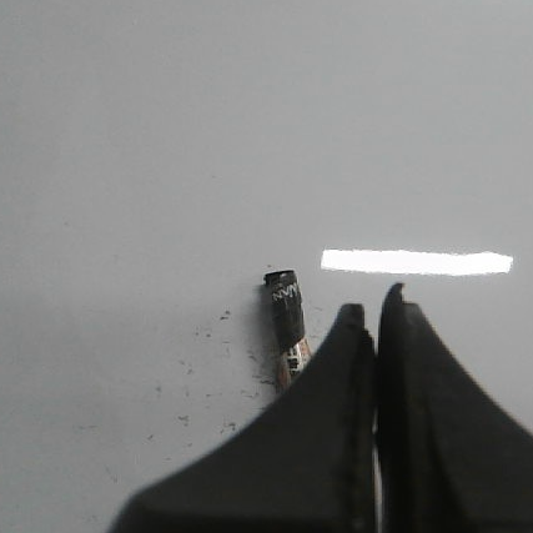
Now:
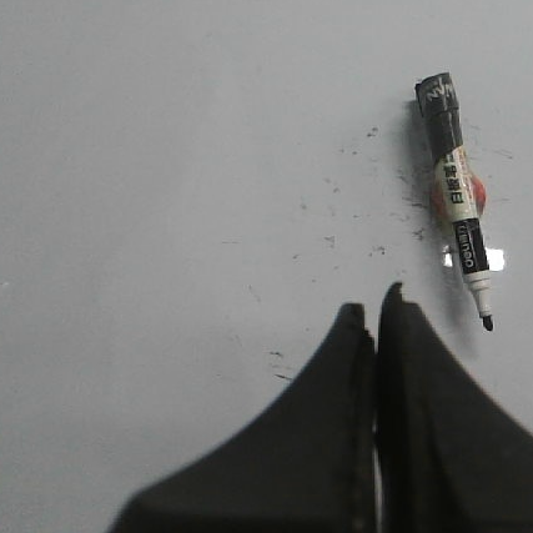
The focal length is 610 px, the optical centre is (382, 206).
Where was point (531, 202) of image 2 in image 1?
hidden
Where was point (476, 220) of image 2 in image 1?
hidden
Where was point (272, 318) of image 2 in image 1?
hidden
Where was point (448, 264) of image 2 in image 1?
hidden
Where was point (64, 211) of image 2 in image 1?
out of view
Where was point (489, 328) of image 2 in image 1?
hidden
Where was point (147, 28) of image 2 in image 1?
[0, 215]
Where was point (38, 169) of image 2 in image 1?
out of view
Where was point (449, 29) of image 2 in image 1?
[296, 219]
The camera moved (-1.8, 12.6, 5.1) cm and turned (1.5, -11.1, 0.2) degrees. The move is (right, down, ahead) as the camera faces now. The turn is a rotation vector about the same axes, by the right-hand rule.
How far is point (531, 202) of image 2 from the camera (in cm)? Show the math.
Same point in image 1: hidden, so can't triangulate
Estimated depth ≈ 34.8 cm
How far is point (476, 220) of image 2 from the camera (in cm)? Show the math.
Same point in image 1: hidden, so can't triangulate
Estimated depth ≈ 32.3 cm
